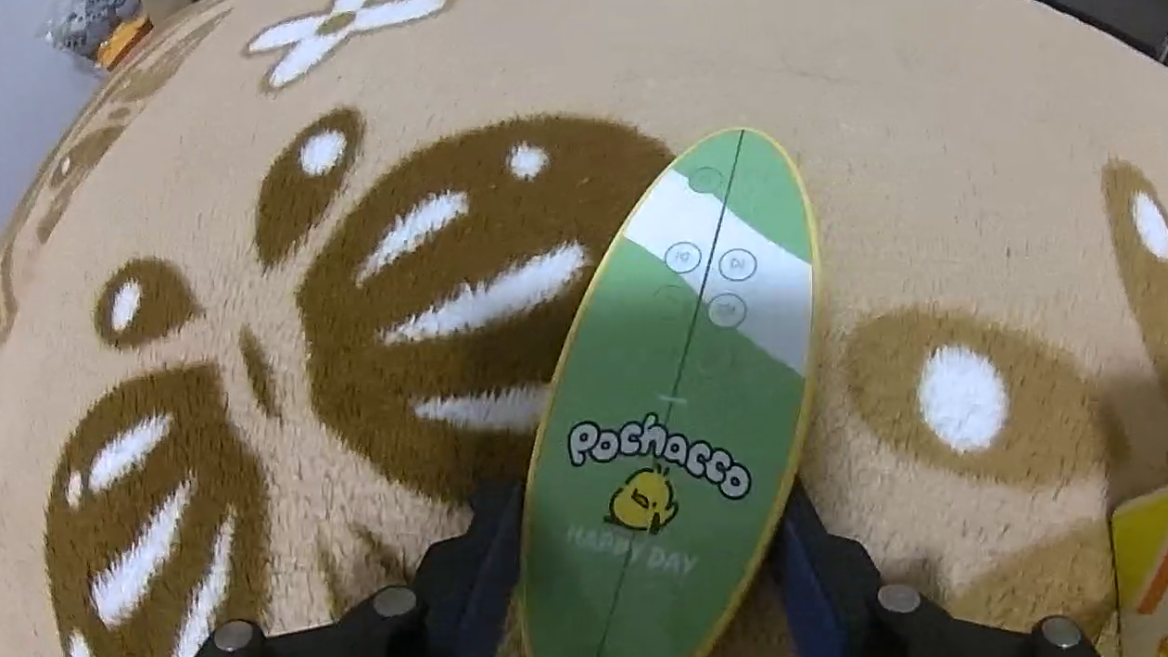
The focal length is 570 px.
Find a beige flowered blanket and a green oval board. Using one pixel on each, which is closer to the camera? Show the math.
Beige flowered blanket: pixel (932, 62), depth ~ 18.6 cm
Green oval board: pixel (670, 424), depth ~ 10.6 cm
Depths: 10.6 < 18.6
Answer: green oval board
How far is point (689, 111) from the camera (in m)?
0.166
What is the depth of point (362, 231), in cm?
14.7
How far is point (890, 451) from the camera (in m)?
0.122
